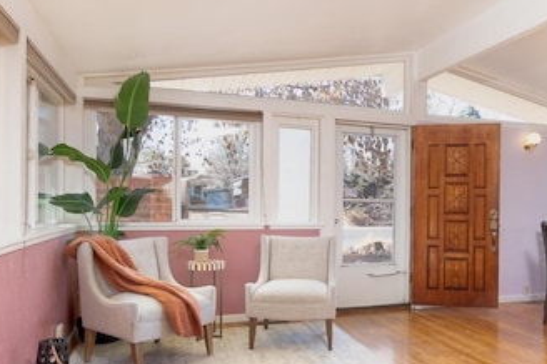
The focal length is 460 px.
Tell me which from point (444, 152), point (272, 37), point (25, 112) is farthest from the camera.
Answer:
point (444, 152)

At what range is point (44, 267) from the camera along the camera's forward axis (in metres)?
3.04

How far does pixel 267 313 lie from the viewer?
3.46 m

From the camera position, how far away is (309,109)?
465 cm

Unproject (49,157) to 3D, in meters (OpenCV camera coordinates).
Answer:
(-1.65, -0.17, 3.84)

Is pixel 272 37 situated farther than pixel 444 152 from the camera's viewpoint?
No

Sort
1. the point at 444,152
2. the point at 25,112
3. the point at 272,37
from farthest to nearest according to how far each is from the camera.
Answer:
the point at 444,152 → the point at 272,37 → the point at 25,112

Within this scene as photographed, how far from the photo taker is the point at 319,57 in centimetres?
466

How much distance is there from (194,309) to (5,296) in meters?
1.09

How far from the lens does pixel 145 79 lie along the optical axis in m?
3.75

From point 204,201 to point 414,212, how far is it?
7.12 feet

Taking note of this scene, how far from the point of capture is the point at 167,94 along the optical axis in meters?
4.40

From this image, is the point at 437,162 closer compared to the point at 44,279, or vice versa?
the point at 44,279

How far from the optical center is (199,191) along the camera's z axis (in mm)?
4533

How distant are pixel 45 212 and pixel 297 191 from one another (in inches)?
84.6

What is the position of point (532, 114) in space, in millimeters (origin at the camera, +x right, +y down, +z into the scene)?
(3239, -846, 5342)

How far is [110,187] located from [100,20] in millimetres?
1446

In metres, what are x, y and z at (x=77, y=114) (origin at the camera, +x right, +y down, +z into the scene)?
(-1.63, -0.56, 4.34)

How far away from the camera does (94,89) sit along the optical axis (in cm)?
437

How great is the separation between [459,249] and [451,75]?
1.99 metres

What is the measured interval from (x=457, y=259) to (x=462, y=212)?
19.8 inches

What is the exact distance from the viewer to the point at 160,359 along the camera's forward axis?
132 inches

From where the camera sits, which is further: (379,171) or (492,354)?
(379,171)
